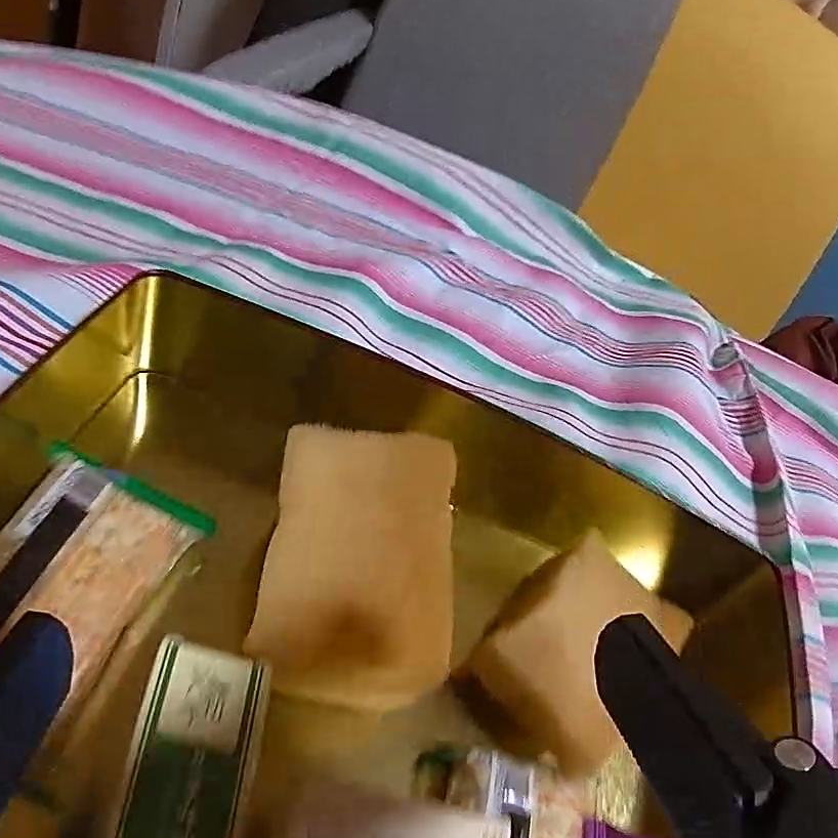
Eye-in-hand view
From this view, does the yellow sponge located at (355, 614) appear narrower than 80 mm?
Yes
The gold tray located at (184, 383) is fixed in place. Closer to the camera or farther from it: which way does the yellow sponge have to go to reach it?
Farther
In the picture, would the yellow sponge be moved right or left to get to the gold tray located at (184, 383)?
Left
